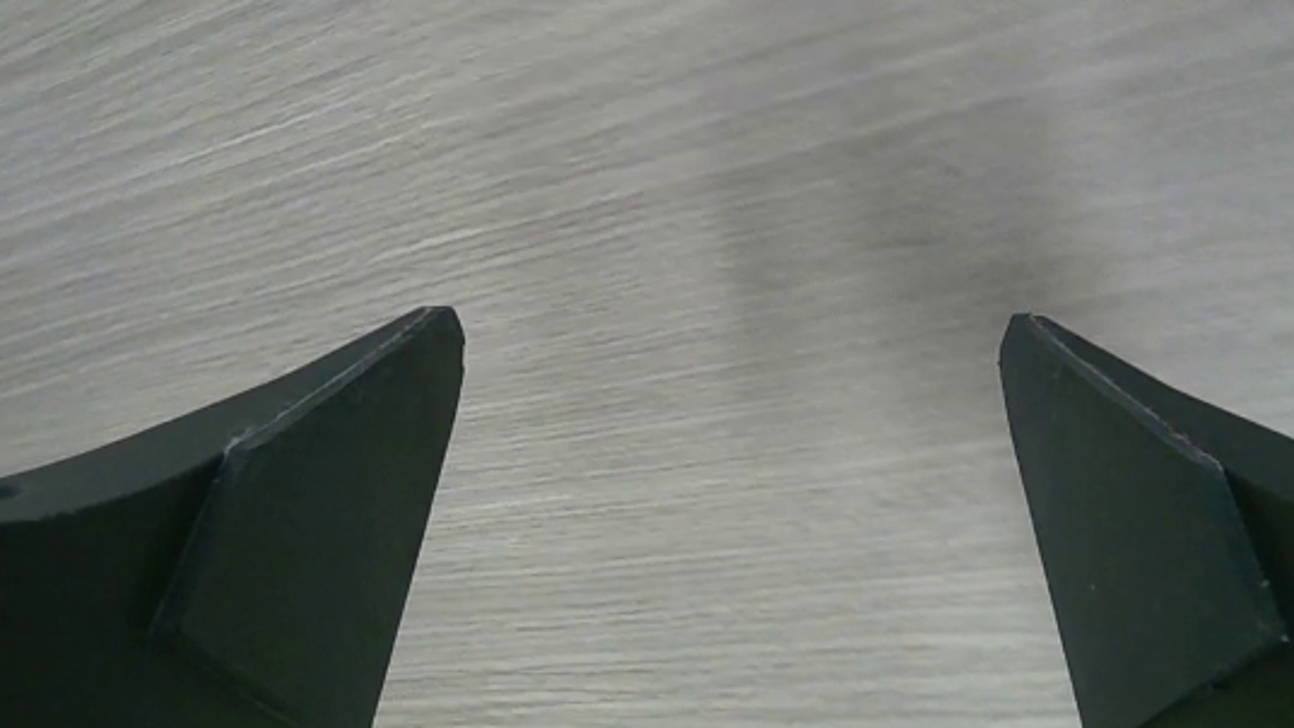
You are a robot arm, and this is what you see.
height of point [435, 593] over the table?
about 0.0 cm
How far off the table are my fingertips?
about 10.3 cm
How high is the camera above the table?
about 24.2 cm
